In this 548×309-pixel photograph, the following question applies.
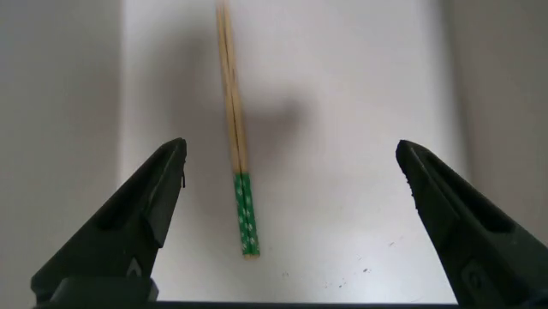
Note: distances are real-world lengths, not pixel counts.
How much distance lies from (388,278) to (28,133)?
0.296 metres

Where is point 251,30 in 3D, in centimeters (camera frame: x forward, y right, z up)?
(27.4, -2.1, 12.0)

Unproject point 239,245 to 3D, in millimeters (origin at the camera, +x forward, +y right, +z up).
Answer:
(261, -31, -86)

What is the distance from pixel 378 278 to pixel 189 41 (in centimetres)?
28.4

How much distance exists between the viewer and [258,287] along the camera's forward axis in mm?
258

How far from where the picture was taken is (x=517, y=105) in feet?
0.654

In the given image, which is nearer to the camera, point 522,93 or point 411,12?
point 522,93

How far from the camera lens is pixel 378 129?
0.269m

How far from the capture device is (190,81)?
0.861ft

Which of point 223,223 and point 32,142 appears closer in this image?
point 32,142

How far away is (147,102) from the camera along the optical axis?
251mm

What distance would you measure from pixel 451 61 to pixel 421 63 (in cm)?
2.5

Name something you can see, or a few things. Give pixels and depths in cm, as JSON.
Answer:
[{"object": "chopsticks", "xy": [235, 154], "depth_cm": 26.3}]

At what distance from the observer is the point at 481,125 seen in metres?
0.233

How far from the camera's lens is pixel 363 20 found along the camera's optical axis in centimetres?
27.6

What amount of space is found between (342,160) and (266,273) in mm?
127

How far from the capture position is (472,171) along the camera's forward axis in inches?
9.71
